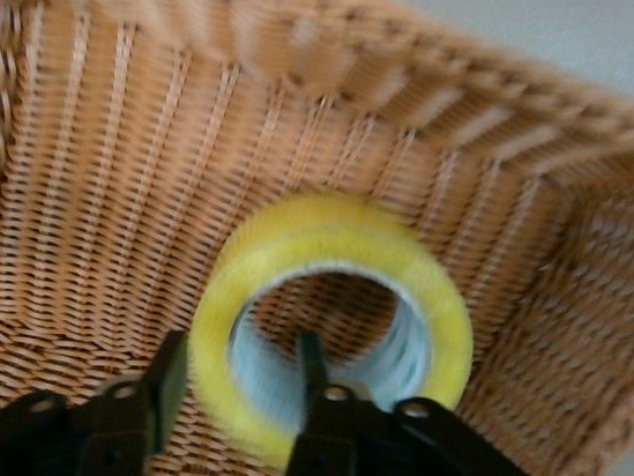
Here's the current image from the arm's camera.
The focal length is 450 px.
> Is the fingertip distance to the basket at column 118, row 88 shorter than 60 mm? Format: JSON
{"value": false}
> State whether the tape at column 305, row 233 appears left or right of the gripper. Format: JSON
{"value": "right"}
